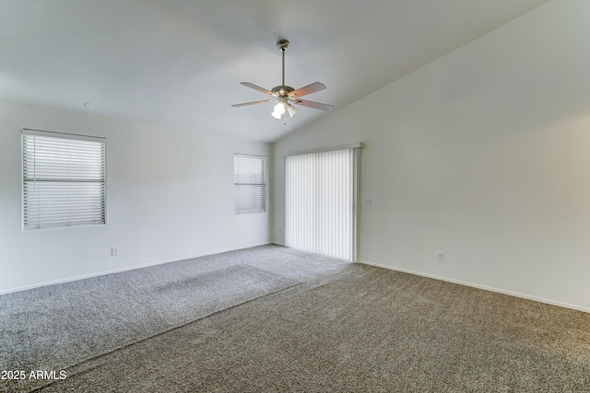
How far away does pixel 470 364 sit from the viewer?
2.10 meters

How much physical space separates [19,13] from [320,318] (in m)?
3.86

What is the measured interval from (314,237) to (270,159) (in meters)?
2.29

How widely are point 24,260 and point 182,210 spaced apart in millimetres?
2250

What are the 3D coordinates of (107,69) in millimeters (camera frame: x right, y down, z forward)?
(-2173, -1474, 3139)

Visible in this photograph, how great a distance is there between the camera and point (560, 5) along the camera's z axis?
10.2 ft

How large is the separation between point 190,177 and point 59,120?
81.9 inches

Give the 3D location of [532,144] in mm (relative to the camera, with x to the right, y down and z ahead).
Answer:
(2921, -647, 3334)

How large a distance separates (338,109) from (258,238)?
349 centimetres

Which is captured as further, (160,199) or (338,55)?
(160,199)

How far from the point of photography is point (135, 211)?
4.64 metres

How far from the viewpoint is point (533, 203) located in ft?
11.0

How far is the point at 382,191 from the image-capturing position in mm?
4711

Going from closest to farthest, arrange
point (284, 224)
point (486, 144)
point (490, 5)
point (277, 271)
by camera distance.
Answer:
point (490, 5)
point (486, 144)
point (277, 271)
point (284, 224)

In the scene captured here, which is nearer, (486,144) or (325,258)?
(486,144)

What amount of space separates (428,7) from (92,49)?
356cm

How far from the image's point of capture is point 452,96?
3.92 m

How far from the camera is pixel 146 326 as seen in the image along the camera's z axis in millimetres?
2705

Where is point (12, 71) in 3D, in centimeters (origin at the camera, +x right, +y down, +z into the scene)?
(-310, -137, 297)

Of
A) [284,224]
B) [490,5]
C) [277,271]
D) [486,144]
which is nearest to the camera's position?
[490,5]

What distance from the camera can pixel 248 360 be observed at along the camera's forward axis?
2.16m

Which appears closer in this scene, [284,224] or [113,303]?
[113,303]

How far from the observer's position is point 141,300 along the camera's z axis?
3350 millimetres
